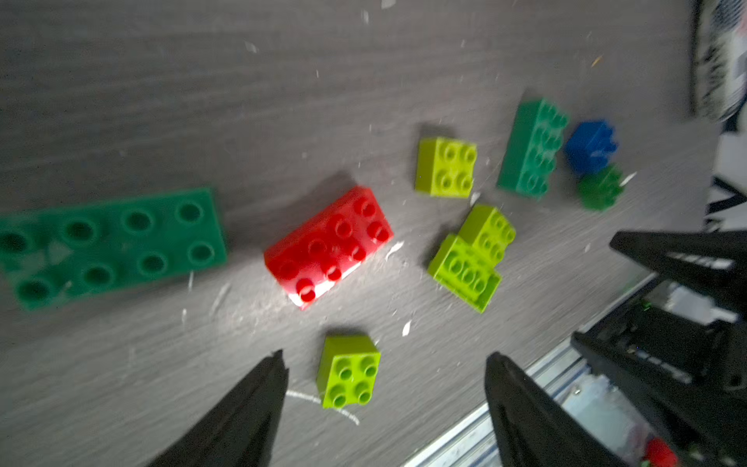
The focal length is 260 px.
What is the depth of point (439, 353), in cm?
21.5
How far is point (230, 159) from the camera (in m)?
0.124
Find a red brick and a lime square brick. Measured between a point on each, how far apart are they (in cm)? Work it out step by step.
Red brick: pixel (329, 242), depth ≈ 13.5 cm
Lime square brick: pixel (349, 372), depth ≈ 15.5 cm
Difference across the image ≈ 7.4 cm
Depth difference = 15.5 - 13.5 = 2.0 cm
Total distance = √(difference across the image² + depth difference²) = √(7.4² + 2.0²) = 7.7 cm
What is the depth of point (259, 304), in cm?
14.3
